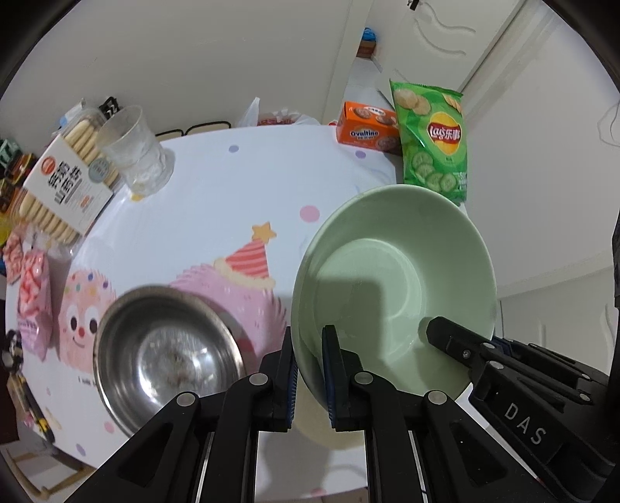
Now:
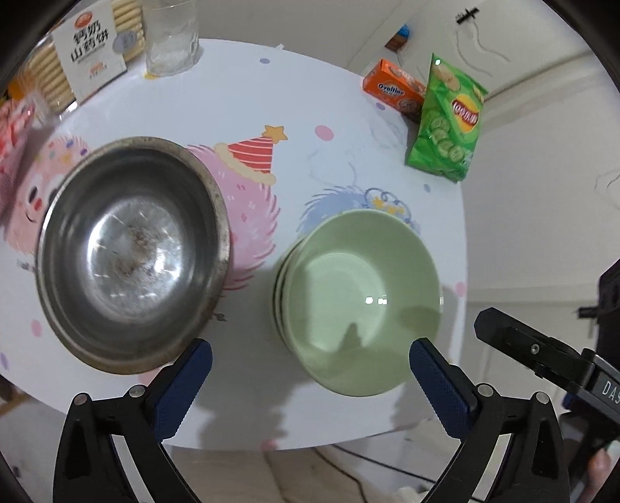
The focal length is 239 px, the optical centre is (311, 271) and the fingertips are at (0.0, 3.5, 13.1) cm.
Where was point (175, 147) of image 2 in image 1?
[178, 293]
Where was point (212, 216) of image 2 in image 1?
[224, 345]
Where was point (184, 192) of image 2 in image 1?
[198, 320]
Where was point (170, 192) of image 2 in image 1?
[187, 319]
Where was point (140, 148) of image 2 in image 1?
[149, 296]
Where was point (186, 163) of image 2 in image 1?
[191, 304]
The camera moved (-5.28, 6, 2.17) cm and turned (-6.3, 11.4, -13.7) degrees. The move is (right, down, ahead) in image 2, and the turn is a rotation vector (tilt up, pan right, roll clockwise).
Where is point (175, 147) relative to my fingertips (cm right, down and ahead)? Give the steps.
In image 1: (178, 293)
Lens distortion: too large to triangulate
Depth by eye ≈ 14.3 cm
Right of the camera ≈ -10.5 cm
Down from the camera ≈ -9.6 cm
Offset = (right, down, depth) - fingertips = (-10.5, -9.6, 14.3) - (0.0, 3.5, 13.1) = (-10.5, -13.1, 1.2) cm
Between the fingers? no
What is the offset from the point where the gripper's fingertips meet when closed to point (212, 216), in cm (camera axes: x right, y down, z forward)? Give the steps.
In image 1: (224, 345)
Lens distortion: too large to triangulate
Depth by eye ≈ 15.5 cm
Right of the camera ≈ -7.0 cm
Down from the camera ≈ -3.9 cm
Offset = (right, down, depth) - fingertips = (-7.0, -3.9, 15.5) - (0.0, 3.5, 13.1) = (-7.0, -7.4, 2.4) cm
Between the fingers? no
